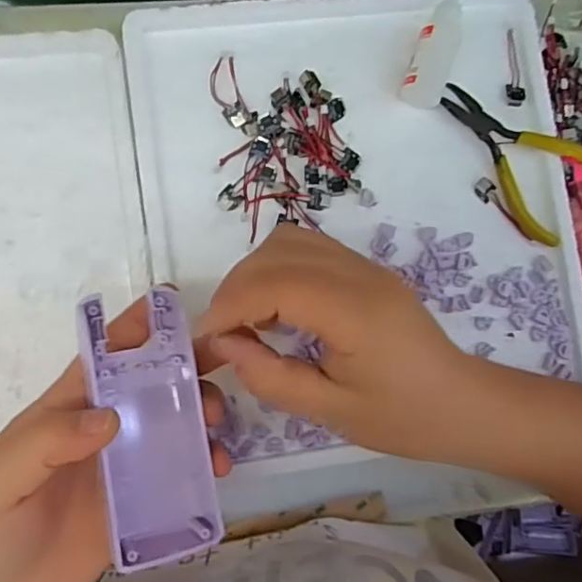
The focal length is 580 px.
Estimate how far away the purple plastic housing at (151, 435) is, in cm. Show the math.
Edge pixels: (98, 296), (144, 569)
Actual size ≈ 11.9 cm
Size in the image = sqrt((144 - 98)^2 + (569 - 296)^2) = 277 px
Distance = focal length * actual size / size in the image = 580 * 11.9 / 277 = 24.9 cm
